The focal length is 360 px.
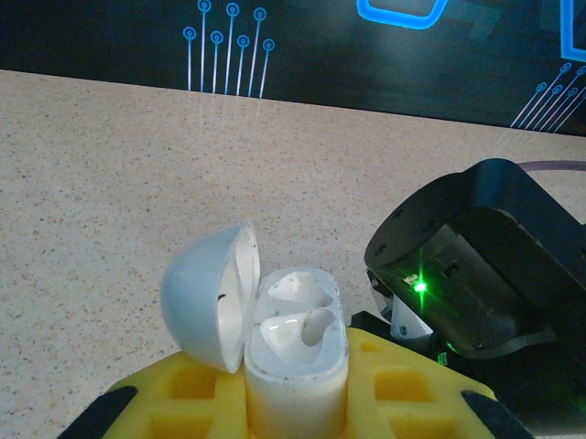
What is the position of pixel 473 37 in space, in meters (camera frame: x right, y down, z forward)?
(0.282, -0.284, 0.550)

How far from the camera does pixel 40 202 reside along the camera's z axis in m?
0.364

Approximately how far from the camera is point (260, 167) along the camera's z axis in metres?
0.469

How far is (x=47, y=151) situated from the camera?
41.0 cm

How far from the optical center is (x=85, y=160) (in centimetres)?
41.4

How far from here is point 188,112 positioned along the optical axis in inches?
20.15

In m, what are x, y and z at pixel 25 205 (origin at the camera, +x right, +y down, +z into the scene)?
(-0.273, -0.014, 0.359)

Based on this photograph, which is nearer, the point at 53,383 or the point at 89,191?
the point at 53,383

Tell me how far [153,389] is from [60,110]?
0.515m

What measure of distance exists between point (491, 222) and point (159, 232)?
0.325 metres

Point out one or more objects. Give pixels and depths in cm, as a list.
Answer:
- charging case (295, 361): 6.6 cm

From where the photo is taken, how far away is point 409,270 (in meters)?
0.137

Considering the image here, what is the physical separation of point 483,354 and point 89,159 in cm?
43.6

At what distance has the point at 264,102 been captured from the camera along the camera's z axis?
22.45 inches

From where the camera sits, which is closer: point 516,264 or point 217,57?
point 516,264

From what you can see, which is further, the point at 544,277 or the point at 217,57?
the point at 217,57

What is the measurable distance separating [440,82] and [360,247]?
1.212 feet

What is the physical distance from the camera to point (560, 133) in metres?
0.732
